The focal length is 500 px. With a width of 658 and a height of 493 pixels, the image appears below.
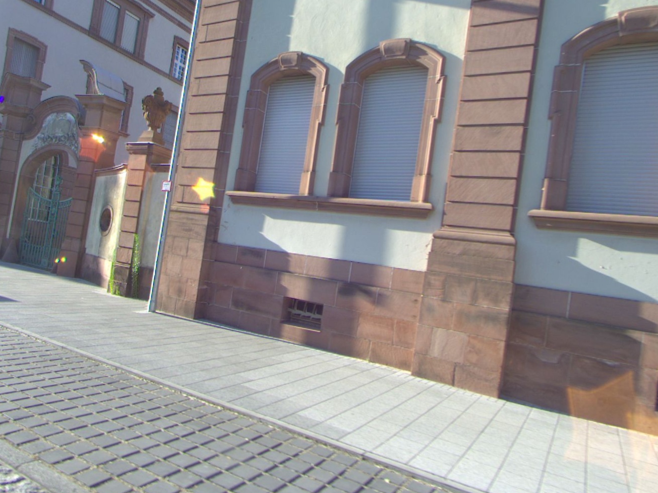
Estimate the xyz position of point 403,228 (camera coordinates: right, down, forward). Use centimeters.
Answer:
(113, -26, 789)

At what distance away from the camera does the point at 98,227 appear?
13024 mm

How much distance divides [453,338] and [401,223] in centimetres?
186

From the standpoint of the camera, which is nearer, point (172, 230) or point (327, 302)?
point (327, 302)

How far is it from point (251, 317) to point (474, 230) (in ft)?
13.4

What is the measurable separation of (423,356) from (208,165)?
5.34 m

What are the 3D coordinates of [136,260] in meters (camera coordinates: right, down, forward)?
(-4.39, 0.31, 10.95)

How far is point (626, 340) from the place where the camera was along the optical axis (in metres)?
6.43

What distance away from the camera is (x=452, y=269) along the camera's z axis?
725 centimetres

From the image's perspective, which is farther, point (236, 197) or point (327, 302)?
point (236, 197)

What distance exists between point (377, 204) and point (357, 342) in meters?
2.13

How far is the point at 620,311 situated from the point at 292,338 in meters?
4.68

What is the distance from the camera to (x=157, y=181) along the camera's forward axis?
11084mm

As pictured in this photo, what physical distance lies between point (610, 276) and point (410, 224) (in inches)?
104

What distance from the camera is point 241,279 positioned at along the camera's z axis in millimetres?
9137

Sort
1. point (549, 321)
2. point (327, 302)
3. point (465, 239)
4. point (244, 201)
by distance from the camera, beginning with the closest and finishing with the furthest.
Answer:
point (549, 321) → point (465, 239) → point (327, 302) → point (244, 201)

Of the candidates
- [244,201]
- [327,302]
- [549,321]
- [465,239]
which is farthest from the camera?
[244,201]

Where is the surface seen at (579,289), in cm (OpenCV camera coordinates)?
(317, 54, 677)

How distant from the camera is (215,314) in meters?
9.34

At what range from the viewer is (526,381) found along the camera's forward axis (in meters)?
6.87

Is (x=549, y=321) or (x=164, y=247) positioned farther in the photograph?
(x=164, y=247)

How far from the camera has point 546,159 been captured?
709cm

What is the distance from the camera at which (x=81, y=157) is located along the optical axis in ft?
44.5
